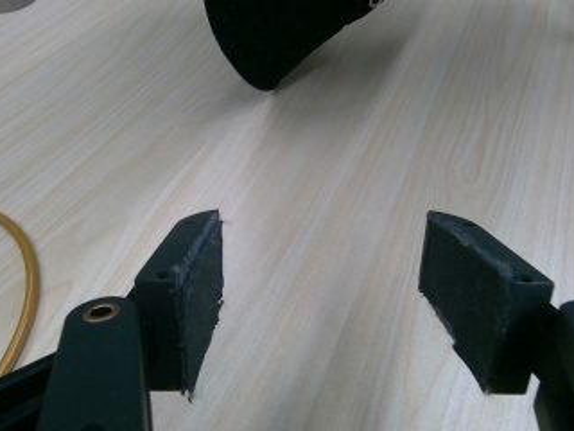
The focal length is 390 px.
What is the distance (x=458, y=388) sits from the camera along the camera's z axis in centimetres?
16.0

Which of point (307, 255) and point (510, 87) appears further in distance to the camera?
point (510, 87)

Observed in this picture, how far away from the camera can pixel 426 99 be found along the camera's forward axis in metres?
0.27

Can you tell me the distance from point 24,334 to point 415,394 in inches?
6.83

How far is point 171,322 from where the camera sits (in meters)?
0.07

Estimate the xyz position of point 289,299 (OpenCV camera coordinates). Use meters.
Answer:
(0.001, 0.040, 0.185)

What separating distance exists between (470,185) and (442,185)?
0.02 metres

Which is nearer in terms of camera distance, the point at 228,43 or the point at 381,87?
the point at 228,43

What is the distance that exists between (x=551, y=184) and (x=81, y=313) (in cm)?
25.0

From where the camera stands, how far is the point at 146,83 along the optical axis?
0.951 ft

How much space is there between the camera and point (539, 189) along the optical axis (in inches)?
8.77

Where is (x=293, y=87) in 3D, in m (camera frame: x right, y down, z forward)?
(0.005, -0.093, 0.284)

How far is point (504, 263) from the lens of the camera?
2.95 inches

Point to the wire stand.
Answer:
[31, 272]

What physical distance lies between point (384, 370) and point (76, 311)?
134 millimetres

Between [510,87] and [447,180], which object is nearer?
[447,180]

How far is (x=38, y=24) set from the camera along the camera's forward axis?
1.133 ft

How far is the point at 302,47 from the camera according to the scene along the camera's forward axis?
25.3 cm
